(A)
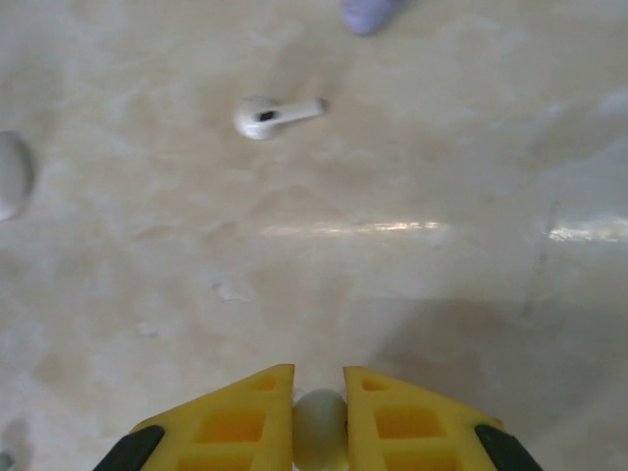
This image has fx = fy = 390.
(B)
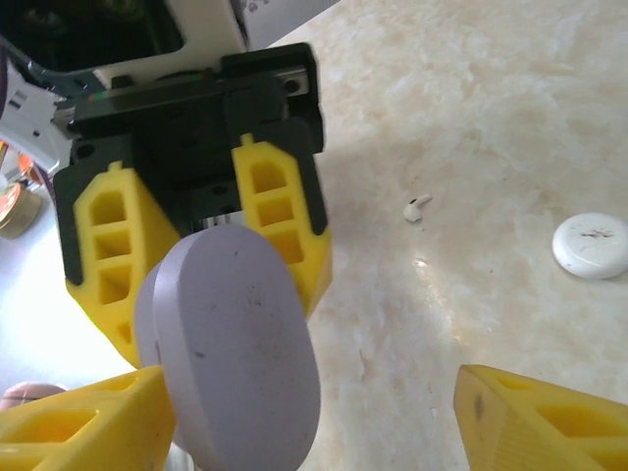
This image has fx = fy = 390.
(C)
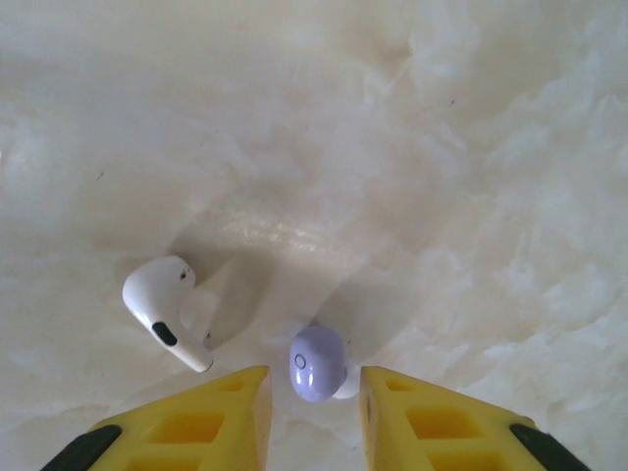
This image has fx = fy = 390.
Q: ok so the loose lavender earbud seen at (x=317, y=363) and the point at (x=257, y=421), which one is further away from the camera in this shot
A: loose lavender earbud seen at (x=317, y=363)
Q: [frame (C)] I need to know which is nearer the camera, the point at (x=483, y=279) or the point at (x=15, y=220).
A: point at (x=15, y=220)
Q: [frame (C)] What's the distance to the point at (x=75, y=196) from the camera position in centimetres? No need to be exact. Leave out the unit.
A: 9
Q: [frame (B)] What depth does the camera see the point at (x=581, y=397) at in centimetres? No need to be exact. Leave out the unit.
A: 7
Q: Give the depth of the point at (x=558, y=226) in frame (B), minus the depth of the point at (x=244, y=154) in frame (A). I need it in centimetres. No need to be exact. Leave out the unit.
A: 14
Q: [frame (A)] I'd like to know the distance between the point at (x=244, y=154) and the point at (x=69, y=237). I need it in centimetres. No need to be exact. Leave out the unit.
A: 11
